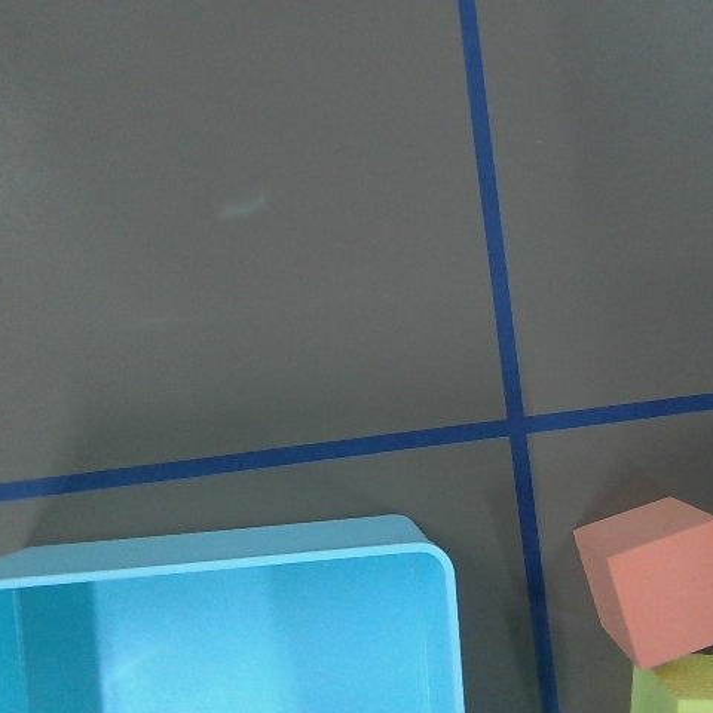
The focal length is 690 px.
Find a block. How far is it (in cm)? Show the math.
Location: (658, 560)
Opposite edges: (638, 506), (687, 653)
Span in the image = √((687 - 638)² + (653 - 506)²) = 155 px
True span ≈ 8.3 cm
Depth = focal length · true span / span in the image = 690 · 8.3 / 155 = 36.9 cm
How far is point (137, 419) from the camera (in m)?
0.393
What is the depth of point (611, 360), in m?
0.412
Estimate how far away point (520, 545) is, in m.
0.408
